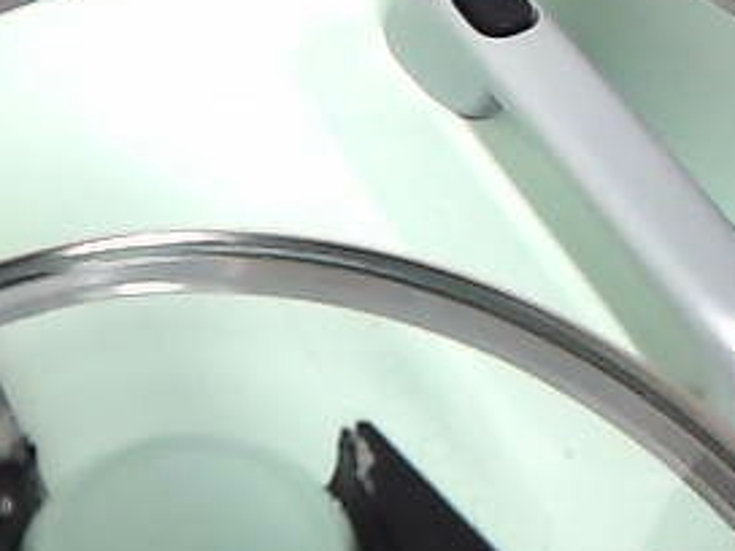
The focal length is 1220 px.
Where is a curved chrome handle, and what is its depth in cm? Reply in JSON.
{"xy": [695, 298], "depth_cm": 25.9}
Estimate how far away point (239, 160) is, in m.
0.320
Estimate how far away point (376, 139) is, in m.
0.322
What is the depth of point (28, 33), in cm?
34.6
